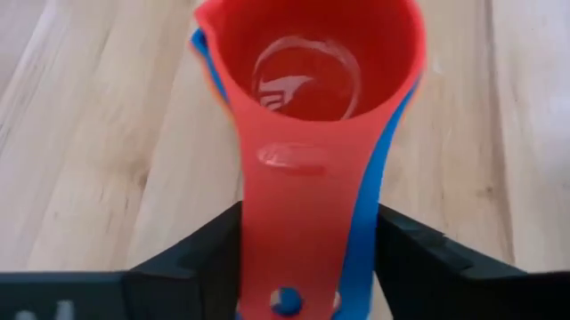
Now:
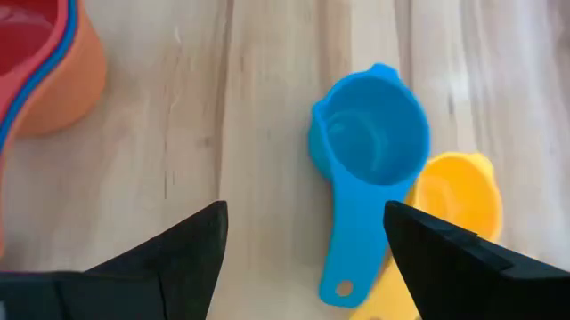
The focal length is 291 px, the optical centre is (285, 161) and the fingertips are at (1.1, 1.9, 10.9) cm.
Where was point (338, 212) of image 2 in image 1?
out of view
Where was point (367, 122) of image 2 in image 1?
out of view
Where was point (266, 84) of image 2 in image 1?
[548, 118]
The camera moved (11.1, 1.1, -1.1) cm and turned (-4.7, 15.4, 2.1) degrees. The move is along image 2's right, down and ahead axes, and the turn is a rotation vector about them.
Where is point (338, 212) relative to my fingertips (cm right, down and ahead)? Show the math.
Match in image 1: out of view, so can't triangulate
Depth ≈ 15.5 cm
Right of the camera = (x − centre x) × depth ÷ focal length = (338 − 285) × 15.5 ÷ 291 = 2.8 cm
Down from the camera = (y − centre y) × depth ÷ focal length = (212 − 161) × 15.5 ÷ 291 = 2.7 cm
Offset = (right, down, depth) − fingertips = (2.8, 2.7, 15.5) − (1.1, 1.9, 10.9) = (1.7, 0.8, 4.6) cm
Between the fingers? no
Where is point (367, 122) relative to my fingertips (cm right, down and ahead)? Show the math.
Match in image 1: out of view, so can't triangulate
Depth ≈ 19.7 cm
Right of the camera = (x − centre x) × depth ÷ focal length = (367 − 285) × 19.7 ÷ 291 = 5.6 cm
Down from the camera = (y − centre y) × depth ÷ focal length = (122 − 161) × 19.7 ÷ 291 = -2.6 cm
Offset = (right, down, depth) − fingertips = (5.6, -2.6, 19.7) − (1.1, 1.9, 10.9) = (4.5, -4.5, 8.8) cm
Between the fingers? no
